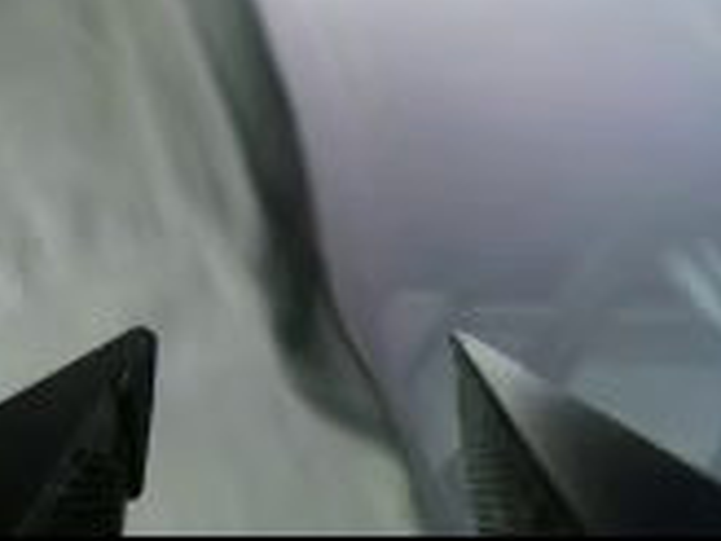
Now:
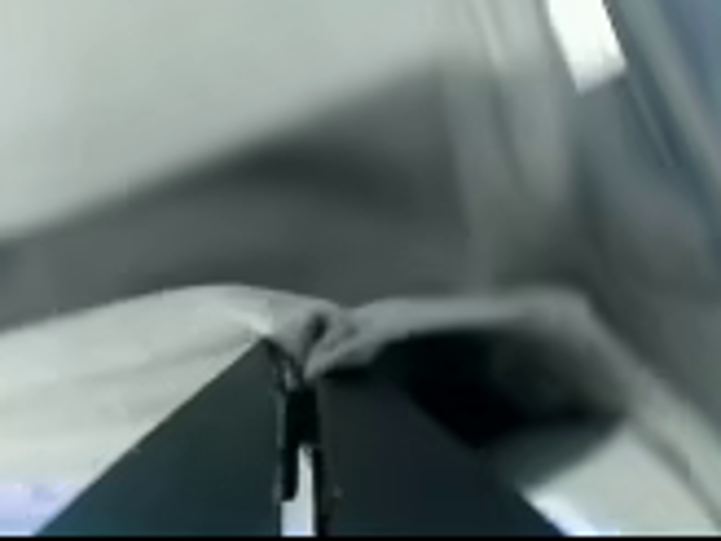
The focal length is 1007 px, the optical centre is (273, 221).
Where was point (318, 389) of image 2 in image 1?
on the gripper
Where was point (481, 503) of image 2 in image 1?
on the gripper
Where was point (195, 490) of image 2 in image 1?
on the gripper
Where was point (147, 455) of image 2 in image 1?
on the gripper
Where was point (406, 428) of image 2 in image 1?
on the gripper
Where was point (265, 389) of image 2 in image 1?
on the gripper
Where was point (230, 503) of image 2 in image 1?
on the gripper
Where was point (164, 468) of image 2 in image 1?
on the gripper
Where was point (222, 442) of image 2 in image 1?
on the gripper
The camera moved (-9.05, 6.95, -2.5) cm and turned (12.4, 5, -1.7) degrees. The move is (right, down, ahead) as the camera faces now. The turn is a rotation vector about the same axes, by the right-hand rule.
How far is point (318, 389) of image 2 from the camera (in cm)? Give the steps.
Match in image 1: it moves with the camera, so can't triangulate
Depth by eye ≈ 14.4 cm
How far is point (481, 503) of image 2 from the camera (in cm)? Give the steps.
Match in image 1: it moves with the camera, so can't triangulate
Depth by eye ≈ 10.5 cm
